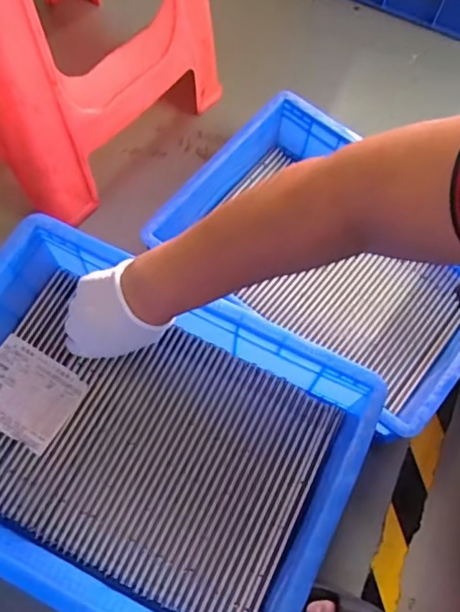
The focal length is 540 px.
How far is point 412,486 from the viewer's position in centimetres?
66.8

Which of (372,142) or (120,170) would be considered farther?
(120,170)

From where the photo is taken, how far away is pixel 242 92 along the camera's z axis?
0.892 meters

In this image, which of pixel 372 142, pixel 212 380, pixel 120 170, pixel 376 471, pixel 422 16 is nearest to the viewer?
pixel 372 142

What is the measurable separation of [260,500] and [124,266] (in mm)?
269

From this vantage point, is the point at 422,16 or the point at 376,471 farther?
the point at 422,16

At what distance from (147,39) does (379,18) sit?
1.550 feet

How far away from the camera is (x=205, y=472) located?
0.553 metres

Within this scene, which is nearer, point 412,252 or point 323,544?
point 412,252

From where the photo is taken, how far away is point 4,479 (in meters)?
0.542

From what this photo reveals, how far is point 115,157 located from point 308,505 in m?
0.585

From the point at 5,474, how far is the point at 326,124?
58.4 cm

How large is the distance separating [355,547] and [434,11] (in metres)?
0.844

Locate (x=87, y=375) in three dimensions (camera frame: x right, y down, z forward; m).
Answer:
(-0.153, 0.075, 0.579)

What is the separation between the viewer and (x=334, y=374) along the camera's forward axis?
20.62 inches

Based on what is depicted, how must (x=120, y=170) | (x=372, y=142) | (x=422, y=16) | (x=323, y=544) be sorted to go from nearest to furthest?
1. (x=372, y=142)
2. (x=323, y=544)
3. (x=120, y=170)
4. (x=422, y=16)

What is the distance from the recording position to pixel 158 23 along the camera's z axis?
0.682m

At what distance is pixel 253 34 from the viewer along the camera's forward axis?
0.888 meters

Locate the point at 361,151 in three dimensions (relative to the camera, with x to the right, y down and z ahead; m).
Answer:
(0.082, -0.096, 0.343)

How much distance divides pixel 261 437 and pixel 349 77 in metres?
0.680

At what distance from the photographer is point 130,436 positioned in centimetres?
56.0

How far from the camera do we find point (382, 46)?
937 mm

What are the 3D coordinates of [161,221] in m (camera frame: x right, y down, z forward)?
(-0.084, -0.103, 0.668)
